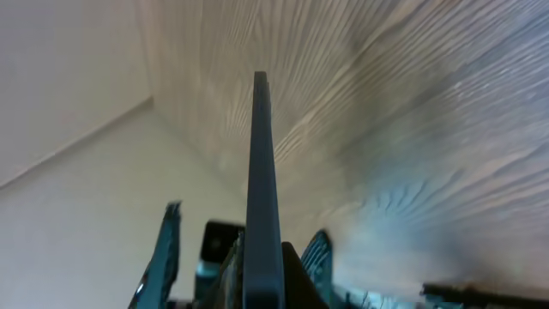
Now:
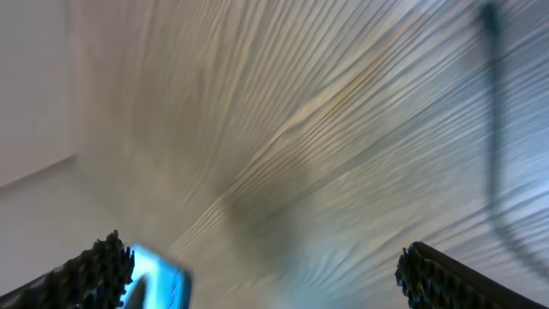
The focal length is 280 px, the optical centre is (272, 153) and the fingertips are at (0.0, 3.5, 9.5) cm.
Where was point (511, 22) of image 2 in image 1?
out of view
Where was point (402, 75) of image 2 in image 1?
out of view
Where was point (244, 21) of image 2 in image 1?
out of view
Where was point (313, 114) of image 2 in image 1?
[419, 9]
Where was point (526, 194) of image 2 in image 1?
out of view
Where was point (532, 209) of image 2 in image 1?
out of view
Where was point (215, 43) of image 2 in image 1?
out of view
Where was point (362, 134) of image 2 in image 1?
[499, 20]
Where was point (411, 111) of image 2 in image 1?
out of view
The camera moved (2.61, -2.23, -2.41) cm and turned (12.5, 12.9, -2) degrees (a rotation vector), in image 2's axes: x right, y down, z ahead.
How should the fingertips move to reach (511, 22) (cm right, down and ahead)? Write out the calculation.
Same point in image 1: out of view, so can't triangulate
Depth by eye ≈ 17.0 cm
Right of the camera ≈ 14.7 cm
Down from the camera ≈ -8.0 cm
From the fingertips = (right, down, depth) − fingertips = (14.7, -8.0, 17.0) − (0.0, 3.5, 9.5) = (14.7, -11.5, 7.5) cm
Between the fingers? no
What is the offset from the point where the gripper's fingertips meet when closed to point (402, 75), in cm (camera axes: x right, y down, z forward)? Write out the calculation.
Same point in image 1: out of view, so can't triangulate
Depth by eye ≈ 21.9 cm
Right of the camera ≈ 10.3 cm
Down from the camera ≈ -6.2 cm
From the fingertips = (right, down, depth) − fingertips = (10.3, -6.2, 21.9) − (0.0, 3.5, 9.5) = (10.3, -9.7, 12.4) cm
Between the fingers? no
